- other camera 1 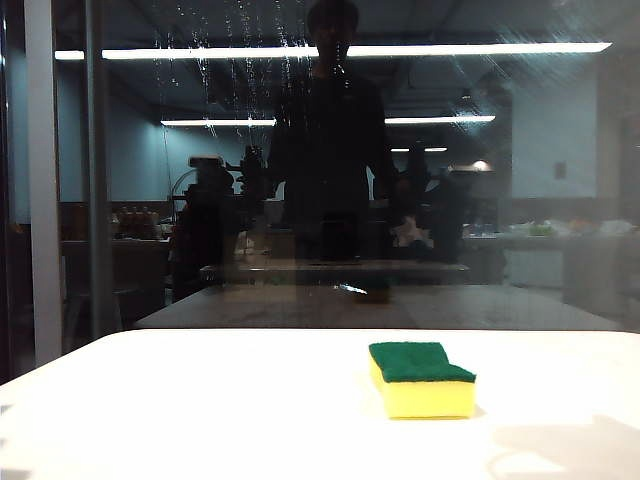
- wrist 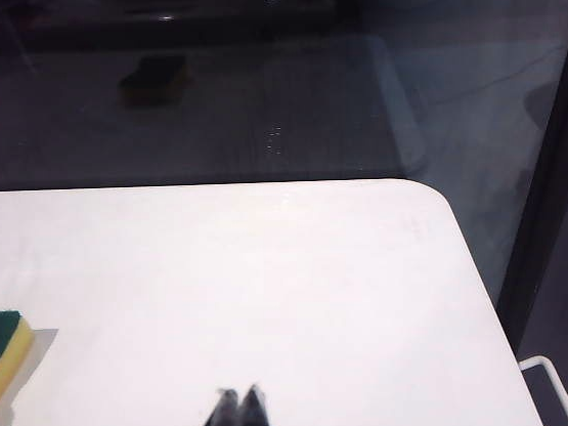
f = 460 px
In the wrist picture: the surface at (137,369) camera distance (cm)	30.2
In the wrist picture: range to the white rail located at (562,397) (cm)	29.8
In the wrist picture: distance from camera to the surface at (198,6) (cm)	37.6
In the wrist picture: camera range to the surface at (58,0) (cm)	37.3
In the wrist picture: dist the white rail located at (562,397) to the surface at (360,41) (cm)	30.3
